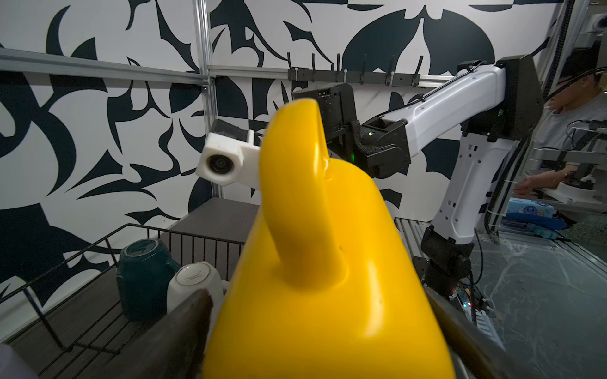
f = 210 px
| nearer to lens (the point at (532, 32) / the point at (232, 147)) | The point at (232, 147) |
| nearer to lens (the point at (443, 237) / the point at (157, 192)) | The point at (443, 237) |
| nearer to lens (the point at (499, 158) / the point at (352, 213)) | The point at (352, 213) |
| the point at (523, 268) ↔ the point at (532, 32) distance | 59.1 cm |
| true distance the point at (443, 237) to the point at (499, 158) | 16.9 cm |
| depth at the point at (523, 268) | 57.8 cm |
